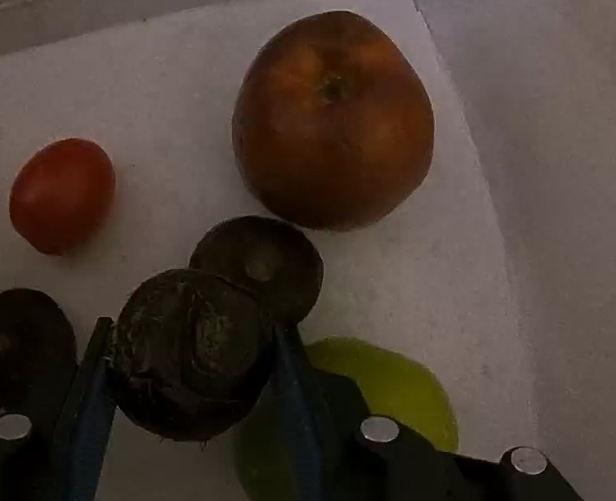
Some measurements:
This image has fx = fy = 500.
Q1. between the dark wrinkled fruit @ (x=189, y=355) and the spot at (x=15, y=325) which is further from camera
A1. spot at (x=15, y=325)

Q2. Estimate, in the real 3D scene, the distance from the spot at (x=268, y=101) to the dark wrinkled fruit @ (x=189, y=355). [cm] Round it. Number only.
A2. 7

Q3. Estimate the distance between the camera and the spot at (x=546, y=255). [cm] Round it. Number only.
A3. 17

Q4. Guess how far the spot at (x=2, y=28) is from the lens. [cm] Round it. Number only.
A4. 15

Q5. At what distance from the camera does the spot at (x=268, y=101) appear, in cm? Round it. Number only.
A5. 13

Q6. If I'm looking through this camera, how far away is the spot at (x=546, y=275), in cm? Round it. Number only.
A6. 17

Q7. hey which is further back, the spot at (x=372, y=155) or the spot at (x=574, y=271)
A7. spot at (x=574, y=271)

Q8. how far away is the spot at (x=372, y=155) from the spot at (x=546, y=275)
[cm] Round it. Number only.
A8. 9

